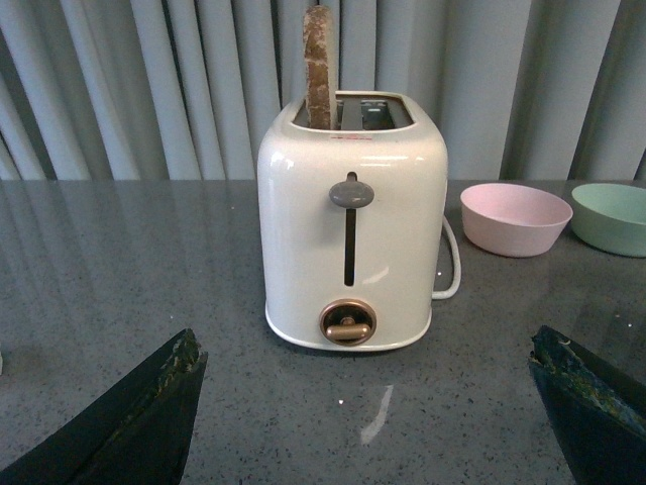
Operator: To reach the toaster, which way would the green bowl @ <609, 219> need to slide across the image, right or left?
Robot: left
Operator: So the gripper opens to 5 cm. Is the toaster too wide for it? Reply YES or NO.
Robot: YES
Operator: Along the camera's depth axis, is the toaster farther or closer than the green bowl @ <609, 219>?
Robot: closer
